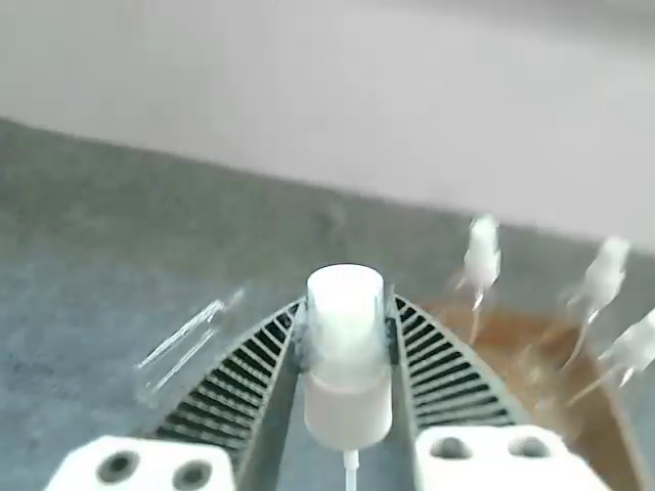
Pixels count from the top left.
(1) If I'm looking through this camera, how far away is point (x=105, y=147)?
Solution: ~54.6 centimeters
(2) How far off is point (x=535, y=65) from whoever took this picture?
Solution: ~41.4 centimeters
(3) Tell me if point (x=428, y=395) is farther away than point (x=650, y=134).
Solution: No
(4) what's the gap in depth from point (x=186, y=358) to point (x=163, y=33)
Solution: ~6.7 centimeters
(5) distance from camera to point (x=56, y=78)?
Solution: ~48.9 centimeters
